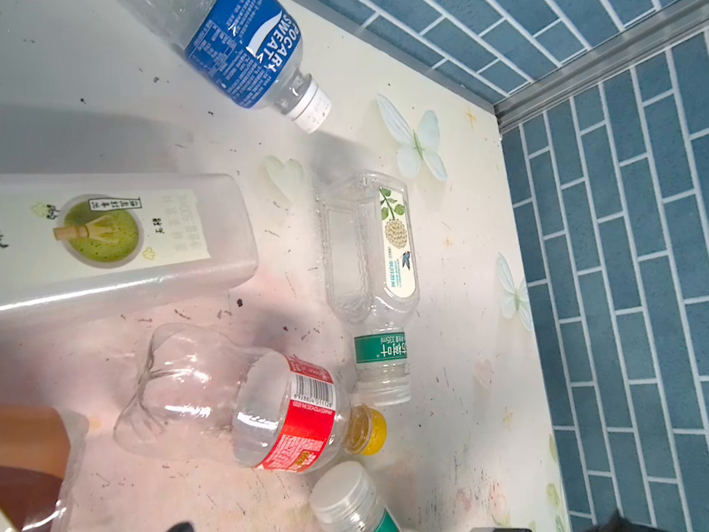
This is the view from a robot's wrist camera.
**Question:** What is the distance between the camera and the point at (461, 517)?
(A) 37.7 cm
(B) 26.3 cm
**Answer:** (A) 37.7 cm

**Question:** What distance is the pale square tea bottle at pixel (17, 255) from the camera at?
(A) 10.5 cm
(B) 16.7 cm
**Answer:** (B) 16.7 cm

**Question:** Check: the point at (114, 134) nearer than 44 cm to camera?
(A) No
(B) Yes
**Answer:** (B) Yes

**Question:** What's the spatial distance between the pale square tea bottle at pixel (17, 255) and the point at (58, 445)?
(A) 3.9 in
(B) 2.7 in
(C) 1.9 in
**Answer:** (B) 2.7 in

